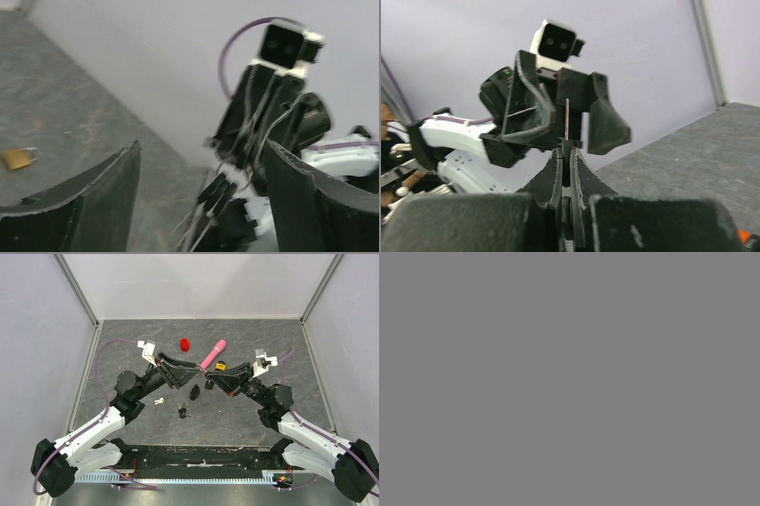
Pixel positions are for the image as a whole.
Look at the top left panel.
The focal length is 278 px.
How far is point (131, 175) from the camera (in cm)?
11.9
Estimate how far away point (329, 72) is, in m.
0.709
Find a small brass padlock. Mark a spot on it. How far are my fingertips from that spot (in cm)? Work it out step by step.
Where the fingertips would meet: pixel (202, 148), depth: about 14.9 cm
Small brass padlock: pixel (16, 158), depth: about 44.3 cm
Forward = object depth - fingertip depth = 44.3 - 14.9 = 29.4 cm
Right of the fingertips: about -30.5 cm
Down from the fingertips: about 5.3 cm
Straight-line distance = sqrt(forward^2 + right^2 + down^2) = sqrt(29.4^2 + (-30.5)^2 + 5.3^2) = 42.7 cm
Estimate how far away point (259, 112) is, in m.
0.225
